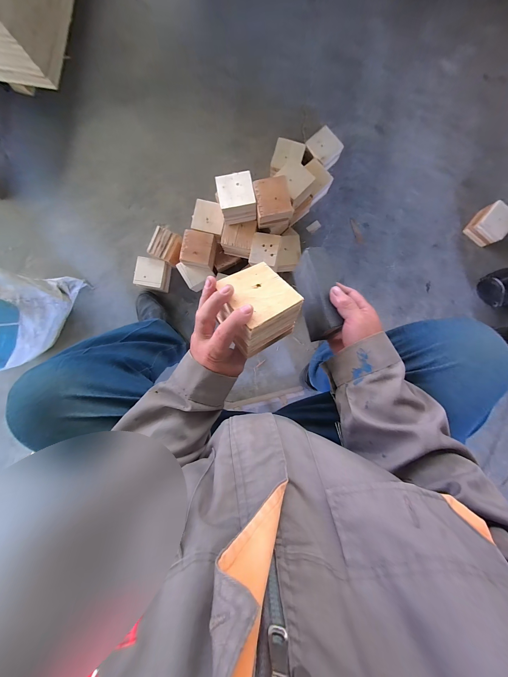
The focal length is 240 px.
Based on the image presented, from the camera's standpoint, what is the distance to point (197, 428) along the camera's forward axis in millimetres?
353

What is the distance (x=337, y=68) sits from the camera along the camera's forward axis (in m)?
0.813

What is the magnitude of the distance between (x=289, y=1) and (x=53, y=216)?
1.123m

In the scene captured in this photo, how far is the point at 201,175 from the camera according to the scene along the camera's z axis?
868 millimetres

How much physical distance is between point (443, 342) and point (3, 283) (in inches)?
41.53

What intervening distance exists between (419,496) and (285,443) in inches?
5.01

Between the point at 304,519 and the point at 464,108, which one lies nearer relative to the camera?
the point at 304,519

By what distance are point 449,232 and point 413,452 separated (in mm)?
855

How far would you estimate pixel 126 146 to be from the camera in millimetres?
907

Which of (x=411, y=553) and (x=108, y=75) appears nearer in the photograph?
(x=411, y=553)

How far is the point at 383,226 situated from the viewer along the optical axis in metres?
0.813

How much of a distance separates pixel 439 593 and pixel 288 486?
4.89 inches

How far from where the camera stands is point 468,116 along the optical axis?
0.833 m

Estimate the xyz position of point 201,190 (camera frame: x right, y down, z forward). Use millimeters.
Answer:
(-191, -539, 862)

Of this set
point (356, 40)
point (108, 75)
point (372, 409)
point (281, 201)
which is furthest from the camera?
point (108, 75)

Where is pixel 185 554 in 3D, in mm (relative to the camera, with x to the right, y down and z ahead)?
(-53, 167, 183)

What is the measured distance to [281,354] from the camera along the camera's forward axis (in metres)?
0.828

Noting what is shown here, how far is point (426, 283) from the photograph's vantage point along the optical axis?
2.703ft

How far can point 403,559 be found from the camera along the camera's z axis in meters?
0.171

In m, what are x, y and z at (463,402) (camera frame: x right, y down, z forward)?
(0.310, 0.094, 0.350)

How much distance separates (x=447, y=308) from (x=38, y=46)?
1.537m

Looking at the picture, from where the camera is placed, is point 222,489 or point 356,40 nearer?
point 222,489

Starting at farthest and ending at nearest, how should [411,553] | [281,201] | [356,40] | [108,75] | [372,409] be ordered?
[108,75]
[356,40]
[281,201]
[372,409]
[411,553]
